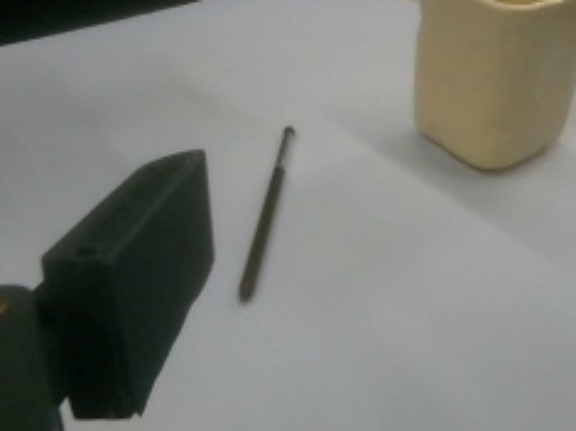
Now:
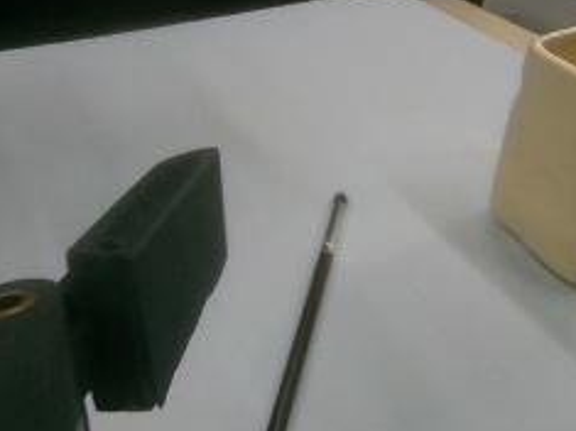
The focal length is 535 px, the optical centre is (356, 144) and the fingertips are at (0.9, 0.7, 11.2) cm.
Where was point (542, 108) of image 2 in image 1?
[439, 28]
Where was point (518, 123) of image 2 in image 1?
[423, 44]
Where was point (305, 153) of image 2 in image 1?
[257, 102]
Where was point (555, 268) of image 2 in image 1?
[471, 161]
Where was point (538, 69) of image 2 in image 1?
out of view
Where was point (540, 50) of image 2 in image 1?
out of view
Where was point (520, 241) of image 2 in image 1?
[441, 146]
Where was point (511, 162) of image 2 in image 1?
[422, 81]
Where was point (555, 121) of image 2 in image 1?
[448, 34]
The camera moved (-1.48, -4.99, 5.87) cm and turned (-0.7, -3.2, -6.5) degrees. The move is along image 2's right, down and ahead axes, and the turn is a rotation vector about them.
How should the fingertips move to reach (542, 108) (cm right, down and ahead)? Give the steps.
Same point in image 1: (439, 28)
Lens distortion: small
Without the rotation = (439, 28) rotated by (0.7, 3.2, 6.5) degrees = (483, 32)
Shift in y = 32 − 108 = -76 px
Pixels from centre = 32 − 144 = -112 px
Depth = (focal length × move down − pixels from centre × move ahead) ÷ shift = (535 × (-4.99) − (-112) × 5.87) ÷ (-76) = (-2669.65 − (-657.44)) ÷ (-76) = -2012.21 ÷ (-76) = 26.5 cm
Right of the camera = (x − centre x) × depth ÷ focal length = (542 − 356) × 26.5 ÷ 535 = 9.2 cm
Down from the camera = (y − centre y) × depth ÷ focal length = (108 − 144) × 26.5 ÷ 535 = -1.8 cm
Offset = (right, down, depth) − fingertips = (9.2, -1.8, 26.5) − (0.9, 0.7, 11.2) = (8.3, -2.5, 15.3) cm
Between the fingers? no
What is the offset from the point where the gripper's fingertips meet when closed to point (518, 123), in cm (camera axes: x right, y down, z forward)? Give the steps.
Same point in image 1: (423, 44)
Lens distortion: small
Without the rotation = (423, 44) rotated by (0.7, 3.2, 6.5) degrees = (465, 46)
Shift in y = 46 − 123 = -77 px
Pixels from centre = 46 − 144 = -98 px
Depth = (focal length × move down − pixels from centre × move ahead) ÷ shift = (535 × (-4.99) − (-98) × 5.87) ÷ (-77) = (-2669.65 − (-575.26)) ÷ (-77) = -2094.39 ÷ (-77) = 27.2 cm
Right of the camera = (x − centre x) × depth ÷ focal length = (518 − 356) × 27.2 ÷ 535 = 8.2 cm
Down from the camera = (y − centre y) × depth ÷ focal length = (123 − 144) × 27.2 ÷ 535 = -1.1 cm
Offset = (right, down, depth) − fingertips = (8.2, -1.1, 27.2) − (0.9, 0.7, 11.2) = (7.3, -1.8, 16.0) cm
Between the fingers? no
